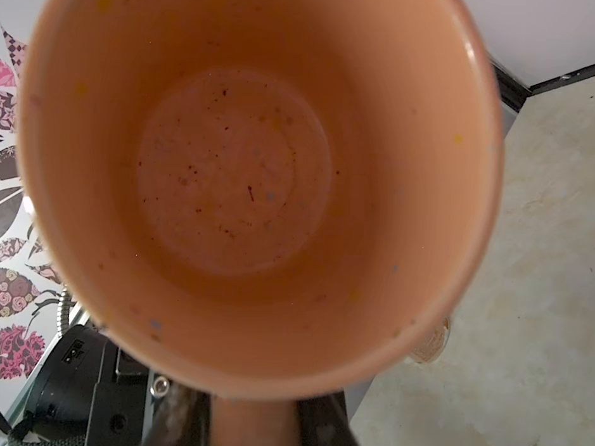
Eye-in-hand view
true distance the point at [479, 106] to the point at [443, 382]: 57.4 cm.
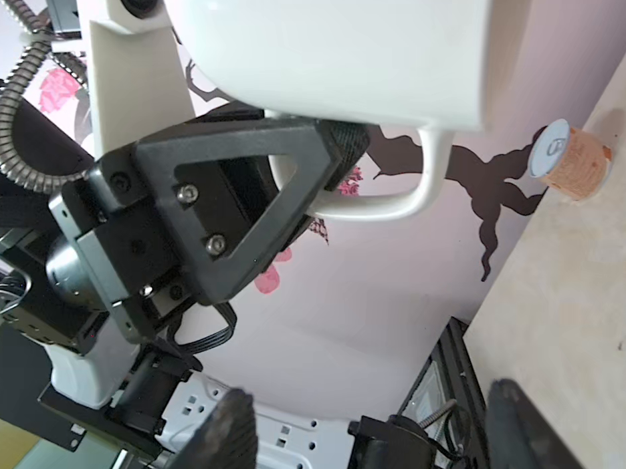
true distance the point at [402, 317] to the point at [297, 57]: 69.5 cm.
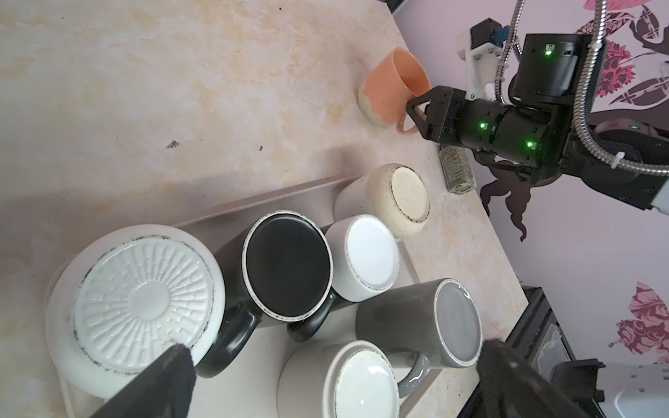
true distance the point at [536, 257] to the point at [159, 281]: 74.9 cm.
